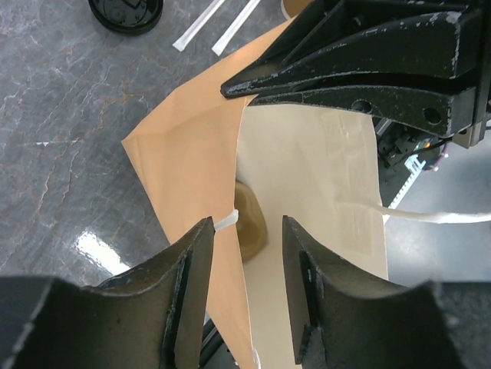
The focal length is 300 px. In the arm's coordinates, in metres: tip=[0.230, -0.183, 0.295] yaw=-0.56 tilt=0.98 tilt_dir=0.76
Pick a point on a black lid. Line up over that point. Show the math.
Black lid: pixel (130, 17)
Where the gripper would land: (176, 209)
Gap right in the picture ≈ -0.066 m
Gap up in the picture ≈ 0.252 m
Picture right, in the arm's axes = (cos(yaw), sin(yaw)) = (cos(-0.56), sin(-0.56)) = (0.847, -0.531)
Picture up, in the arm's axes = (-sin(yaw), cos(yaw)) = (0.531, 0.847)
Move = gap right × picture right + gap up × picture up = -0.066 × (0.847, -0.531) + 0.252 × (0.531, 0.847) = (0.078, 0.248) m
Target = tip + move = (0.230, -0.183) + (0.078, 0.248) = (0.308, 0.065) m
Distance to move = √(0.078² + 0.248²) = 0.260 m
Lined up to begin with (within 0.02 m)? 0.260 ≥ 0.02, so no
